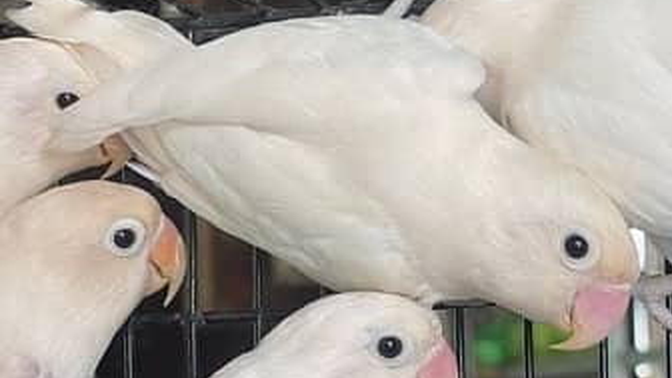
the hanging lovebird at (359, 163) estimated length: 14.0 centimetres
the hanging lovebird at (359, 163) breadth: 5.7 centimetres
